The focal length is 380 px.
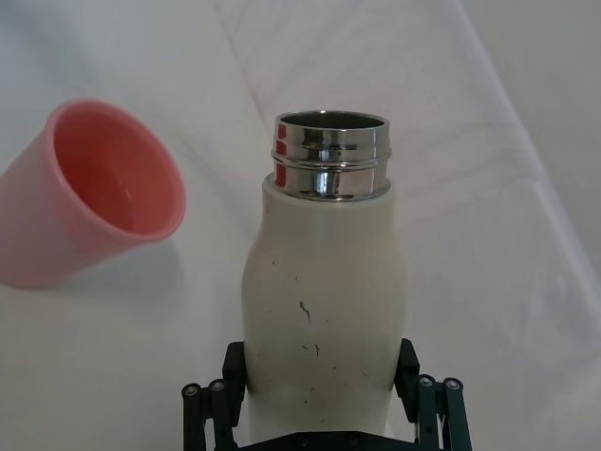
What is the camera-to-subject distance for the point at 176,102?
0.38m

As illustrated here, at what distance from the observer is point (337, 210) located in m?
0.12

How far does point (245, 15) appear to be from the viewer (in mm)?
557

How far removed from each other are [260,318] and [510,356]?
0.42 m

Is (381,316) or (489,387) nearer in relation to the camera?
(381,316)

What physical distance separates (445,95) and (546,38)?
0.457ft

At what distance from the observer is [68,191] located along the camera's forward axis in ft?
0.44

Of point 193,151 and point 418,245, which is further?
point 418,245

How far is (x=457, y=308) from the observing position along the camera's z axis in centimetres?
46.1

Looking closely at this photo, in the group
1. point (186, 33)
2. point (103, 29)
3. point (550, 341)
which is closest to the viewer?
point (103, 29)

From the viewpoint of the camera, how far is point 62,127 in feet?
0.51

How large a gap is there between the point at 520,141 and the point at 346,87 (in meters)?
0.22

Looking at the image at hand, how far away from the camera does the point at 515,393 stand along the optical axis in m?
0.44

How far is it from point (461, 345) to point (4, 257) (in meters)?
0.47

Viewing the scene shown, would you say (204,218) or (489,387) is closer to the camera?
(204,218)

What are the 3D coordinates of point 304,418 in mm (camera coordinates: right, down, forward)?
(1, 75, 143)

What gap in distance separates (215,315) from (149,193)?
13.6 cm

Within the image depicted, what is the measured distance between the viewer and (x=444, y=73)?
449mm

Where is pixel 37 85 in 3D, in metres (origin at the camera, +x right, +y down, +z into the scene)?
(-0.171, -0.091, 0.245)

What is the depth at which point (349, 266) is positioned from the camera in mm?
121

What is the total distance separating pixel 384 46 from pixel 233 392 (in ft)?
1.51

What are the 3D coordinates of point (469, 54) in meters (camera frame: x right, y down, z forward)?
(0.199, -0.202, 0.439)

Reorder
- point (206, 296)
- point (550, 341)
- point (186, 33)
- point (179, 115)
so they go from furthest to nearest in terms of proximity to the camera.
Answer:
point (186, 33) → point (550, 341) → point (179, 115) → point (206, 296)
